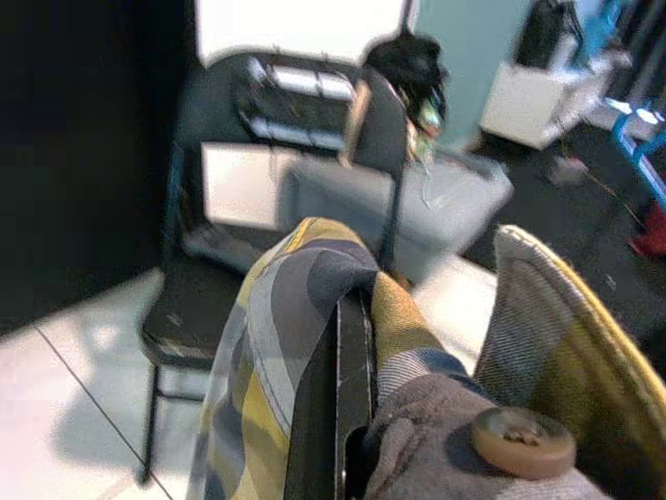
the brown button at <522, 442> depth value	5.6 centimetres.
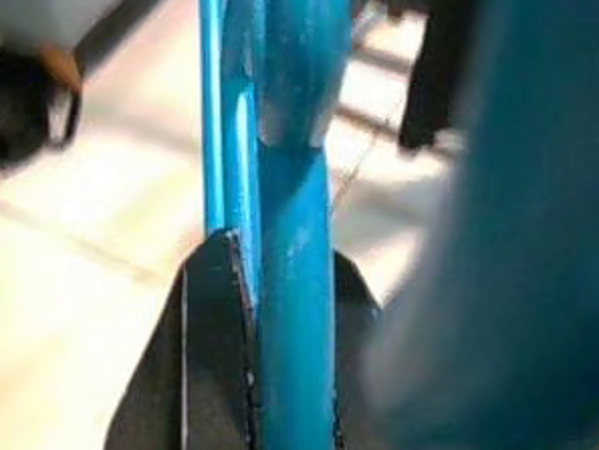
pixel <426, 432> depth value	7.2 centimetres.
